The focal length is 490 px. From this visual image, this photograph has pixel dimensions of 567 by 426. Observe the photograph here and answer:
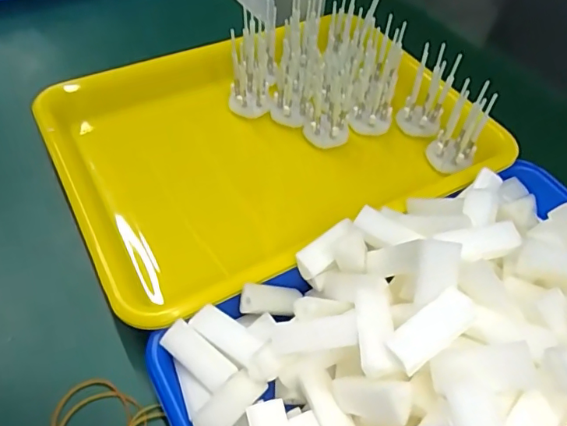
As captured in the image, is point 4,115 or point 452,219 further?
point 4,115

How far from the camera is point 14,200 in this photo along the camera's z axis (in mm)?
615

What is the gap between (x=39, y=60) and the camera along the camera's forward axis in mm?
546

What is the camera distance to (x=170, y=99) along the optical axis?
1.522ft

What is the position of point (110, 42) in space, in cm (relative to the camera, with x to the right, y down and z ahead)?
(-20.3, -20.1, 58.1)

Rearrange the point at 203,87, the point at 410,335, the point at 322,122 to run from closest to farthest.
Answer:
the point at 410,335 < the point at 322,122 < the point at 203,87

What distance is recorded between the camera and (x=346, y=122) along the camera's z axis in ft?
1.391

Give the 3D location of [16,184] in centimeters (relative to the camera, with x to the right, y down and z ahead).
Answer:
(-32.8, -3.5, 60.6)

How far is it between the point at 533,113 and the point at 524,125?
0.041 metres

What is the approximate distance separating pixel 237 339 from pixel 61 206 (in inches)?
17.63

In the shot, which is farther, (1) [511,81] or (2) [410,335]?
(1) [511,81]

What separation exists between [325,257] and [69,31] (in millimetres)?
442

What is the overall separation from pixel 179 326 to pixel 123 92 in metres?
0.248

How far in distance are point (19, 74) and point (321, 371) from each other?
0.472 m

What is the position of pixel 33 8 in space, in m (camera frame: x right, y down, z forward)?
(-0.292, -0.239, 0.576)

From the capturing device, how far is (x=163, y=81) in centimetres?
45.7

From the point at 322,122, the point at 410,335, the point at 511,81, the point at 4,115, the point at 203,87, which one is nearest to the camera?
the point at 410,335

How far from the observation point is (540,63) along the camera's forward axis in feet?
4.192

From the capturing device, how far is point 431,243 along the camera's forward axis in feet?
0.847

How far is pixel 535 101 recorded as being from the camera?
1.369m

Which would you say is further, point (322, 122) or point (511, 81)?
point (511, 81)

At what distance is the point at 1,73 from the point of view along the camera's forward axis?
0.535m

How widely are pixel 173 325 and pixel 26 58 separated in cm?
40.9
